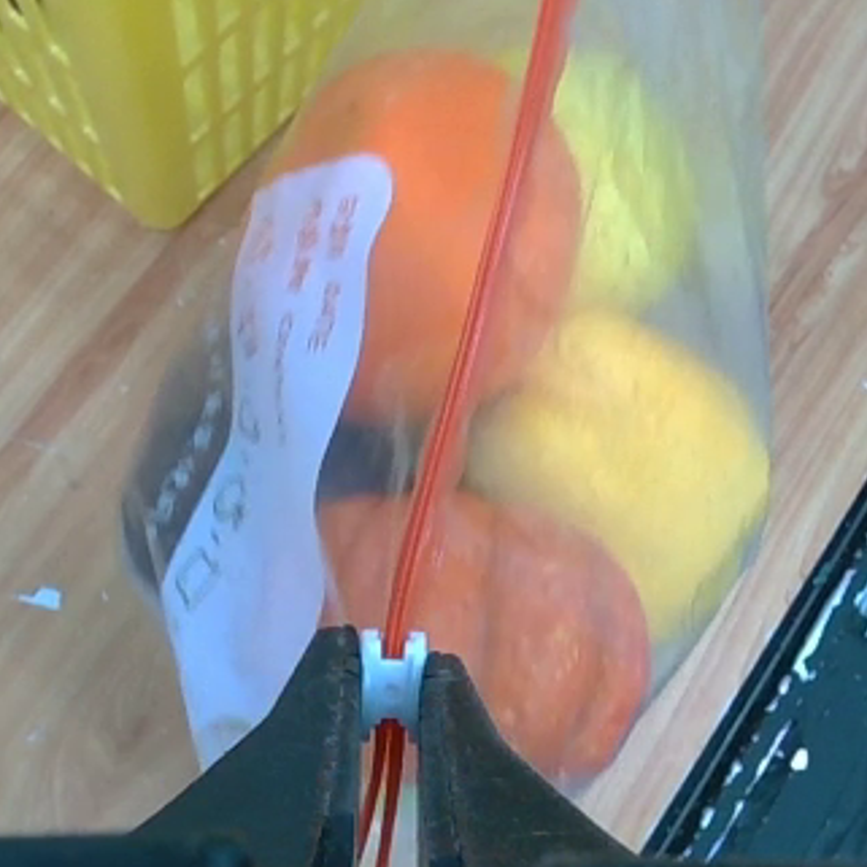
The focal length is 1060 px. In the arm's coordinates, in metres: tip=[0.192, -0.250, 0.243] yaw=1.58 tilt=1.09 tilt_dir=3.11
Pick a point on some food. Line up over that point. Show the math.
Food: pixel (419, 295)
Going straight down, the gripper lands at: (337, 724)
Offset right in the picture ≈ 0.006 m
Offset up in the picture ≈ 0.068 m
Picture right, in the arm's axes = (cos(yaw), sin(yaw)) = (cos(1.58), sin(1.58)) = (-0.009, 1.000)
Picture up, in the arm's axes = (-sin(yaw), cos(yaw)) = (-1.000, -0.009)
Move = offset right × picture right + offset up × picture up = 0.006 × (-0.009, 1.000) + 0.068 × (-1.000, -0.009) = (-0.068, 0.005) m
Goal = tip + move = (0.192, -0.250) + (-0.068, 0.005) = (0.124, -0.245) m
Length of the move = √((-0.068)² + 0.005²) = 0.068 m
Lined up to begin with (within 0.02 m)? 0.068 ≥ 0.02, so no
